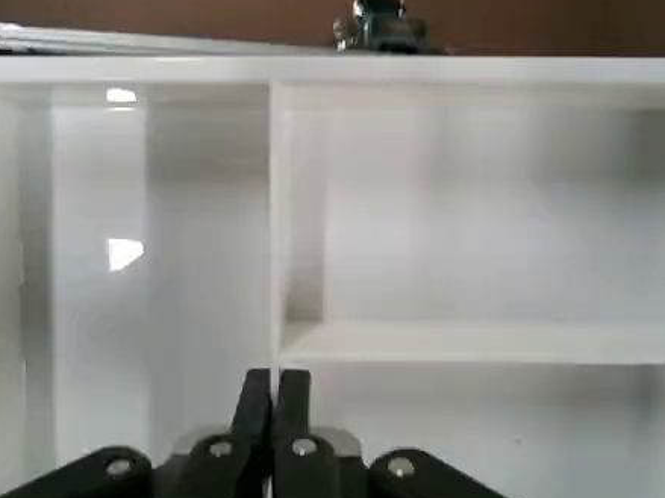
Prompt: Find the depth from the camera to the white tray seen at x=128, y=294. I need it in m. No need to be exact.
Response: Looks like 0.19m.

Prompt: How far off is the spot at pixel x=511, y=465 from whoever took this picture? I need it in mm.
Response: It's 211mm away.

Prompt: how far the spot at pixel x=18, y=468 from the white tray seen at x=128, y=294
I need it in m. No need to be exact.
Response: Estimated: 0.07m.

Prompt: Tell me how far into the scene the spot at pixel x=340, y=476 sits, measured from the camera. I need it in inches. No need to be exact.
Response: Depth: 4in.

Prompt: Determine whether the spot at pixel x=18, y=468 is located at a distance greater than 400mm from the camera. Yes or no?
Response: no

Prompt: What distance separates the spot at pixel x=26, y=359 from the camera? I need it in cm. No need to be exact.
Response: Approximately 19cm.

